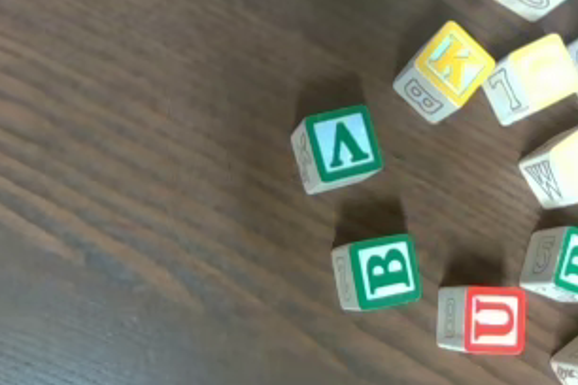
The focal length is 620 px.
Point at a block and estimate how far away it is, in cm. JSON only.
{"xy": [448, 70], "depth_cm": 27.9}
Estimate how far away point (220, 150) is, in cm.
28.9
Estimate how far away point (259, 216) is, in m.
0.292
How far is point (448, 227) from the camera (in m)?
0.310
